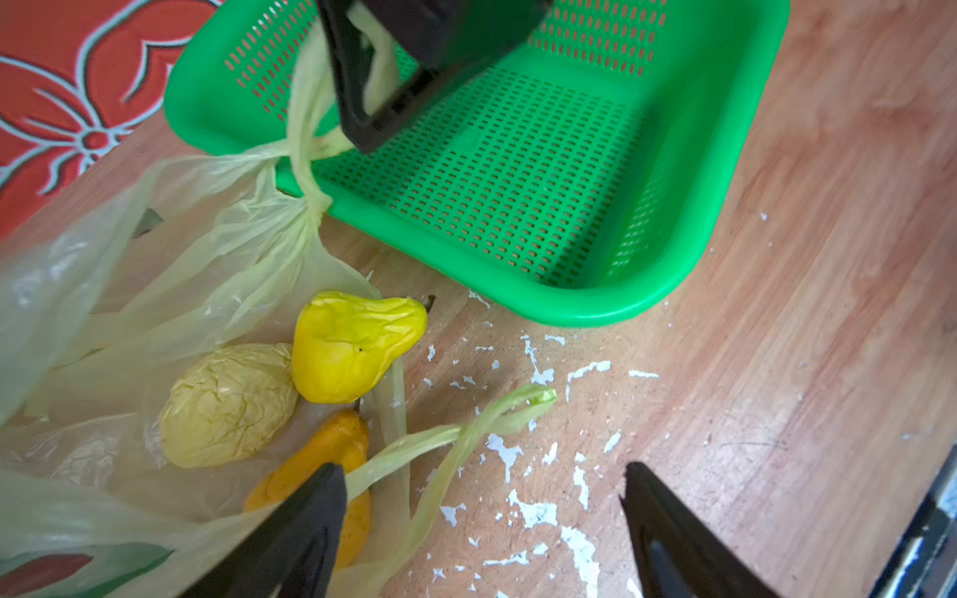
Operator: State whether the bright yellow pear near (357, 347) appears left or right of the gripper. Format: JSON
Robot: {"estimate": "left"}
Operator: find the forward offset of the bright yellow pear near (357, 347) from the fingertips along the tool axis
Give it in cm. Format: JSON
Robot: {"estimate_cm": 10.7}
